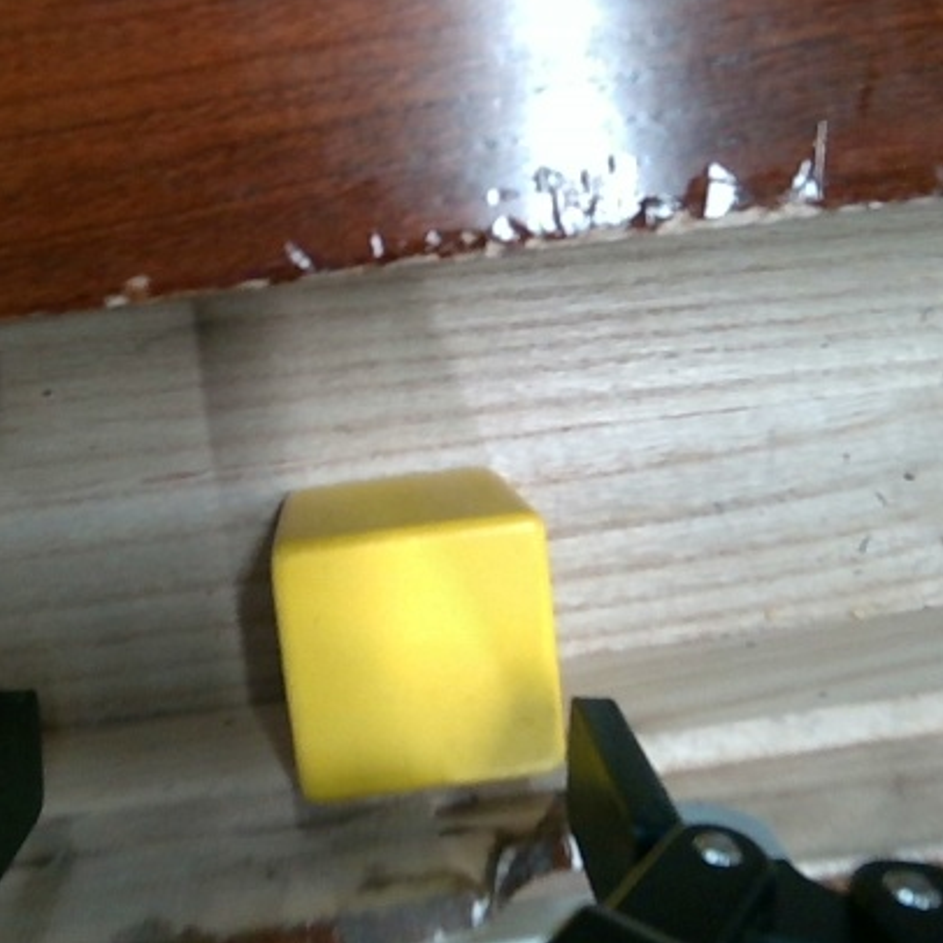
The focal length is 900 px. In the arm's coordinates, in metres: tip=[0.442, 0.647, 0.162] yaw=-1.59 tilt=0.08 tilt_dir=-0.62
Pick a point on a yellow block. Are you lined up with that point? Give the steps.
Yellow block: at (419, 635)
Spot straight below the gripper: (313, 718)
Gap right in the image ≈ 0.019 m
Gap up in the image ≈ 0.016 m
Image right, in the arm's axes = (cos(yaw), sin(yaw)) = (cos(-1.59), sin(-1.59)) = (-0.019, -1.000)
Image up, in the arm's axes = (-sin(yaw), cos(yaw)) = (1.000, -0.019)
Move = gap right × image right + gap up × image up = 0.019 × (-0.019, -1.000) + 0.016 × (1.000, -0.019) = (0.016, -0.019) m
Goal = tip + move = (0.442, 0.647) + (0.016, -0.019) = (0.458, 0.628) m
Length of the move = √(0.016² + (-0.019)²) = 0.025 m
Lined up (within 0.02 m)? 0.025 ≥ 0.02, so no
